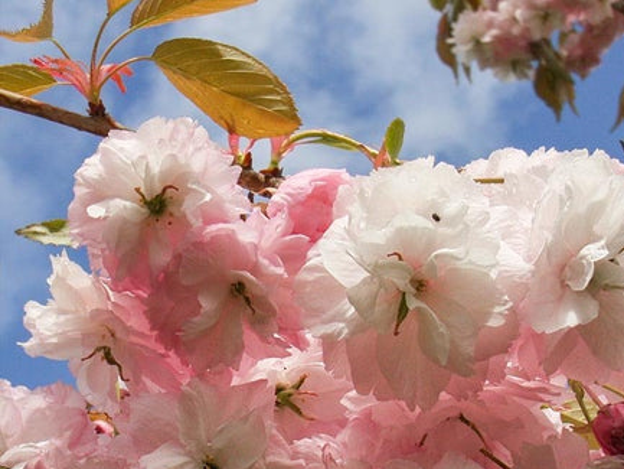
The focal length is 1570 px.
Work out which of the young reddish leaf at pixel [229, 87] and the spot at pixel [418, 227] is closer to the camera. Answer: The spot at pixel [418, 227].
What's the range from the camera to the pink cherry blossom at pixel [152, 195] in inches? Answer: ~17 inches.
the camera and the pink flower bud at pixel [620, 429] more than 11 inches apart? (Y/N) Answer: Y.
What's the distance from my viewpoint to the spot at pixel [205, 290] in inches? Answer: ~17 inches.
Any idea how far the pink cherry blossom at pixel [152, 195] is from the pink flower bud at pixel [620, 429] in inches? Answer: ~6 inches.
